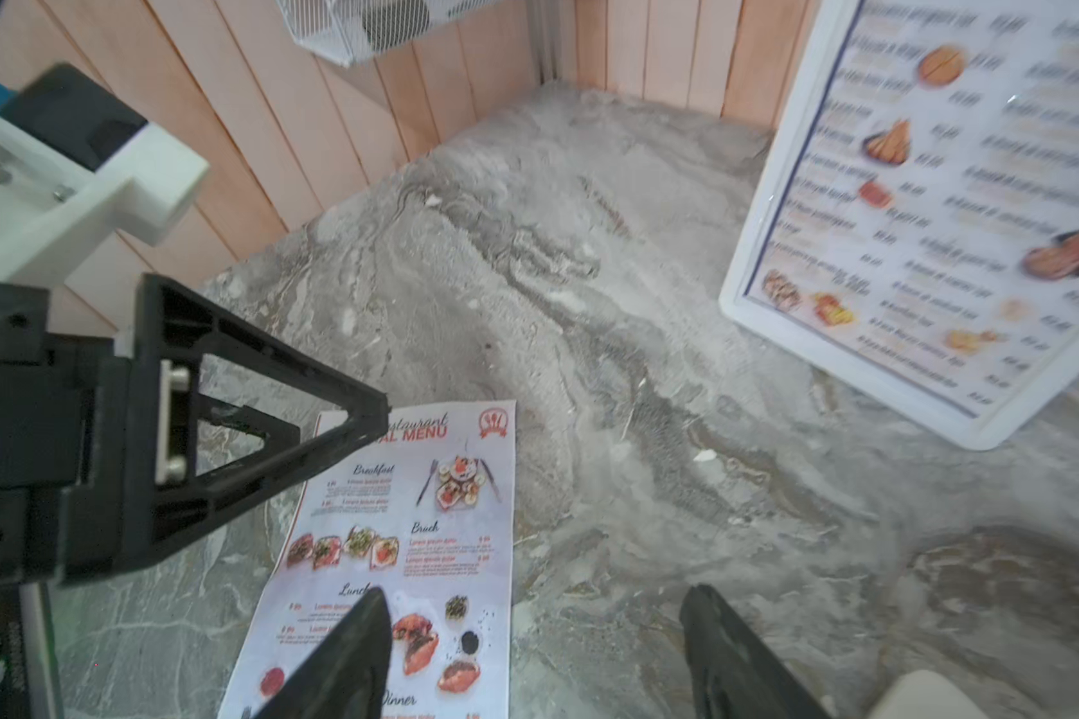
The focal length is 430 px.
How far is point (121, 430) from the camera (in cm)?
11.1
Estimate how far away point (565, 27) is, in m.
0.61
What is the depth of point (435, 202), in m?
0.49
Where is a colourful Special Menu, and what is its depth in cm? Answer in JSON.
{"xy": [403, 520], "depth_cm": 26.2}
